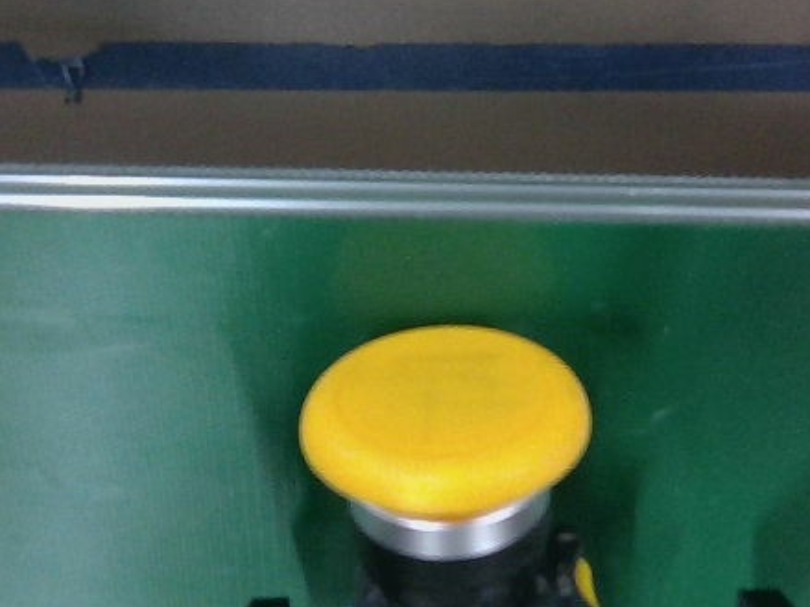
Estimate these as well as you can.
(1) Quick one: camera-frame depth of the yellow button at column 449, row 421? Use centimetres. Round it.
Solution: Somewhere near 12 centimetres.
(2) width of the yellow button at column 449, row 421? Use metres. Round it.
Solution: It's about 0.03 metres across.
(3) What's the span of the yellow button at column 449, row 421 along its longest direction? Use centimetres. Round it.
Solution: It's 4 centimetres long.
